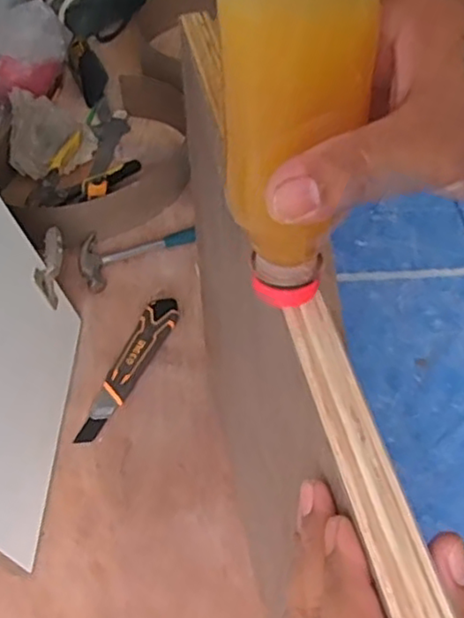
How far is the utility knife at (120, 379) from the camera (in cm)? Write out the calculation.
Edge pixels: (173, 298), (75, 443)
Physical size across the line of sight ≈ 22.6 cm
Size in pixels = √((173 − 75)² + (443 − 298)²) = 175 px
Focal length ≈ 660 px
Depth = focal length × physical size ÷ size in pixels = 660 × 22.6 ÷ 175 = 85.2 cm
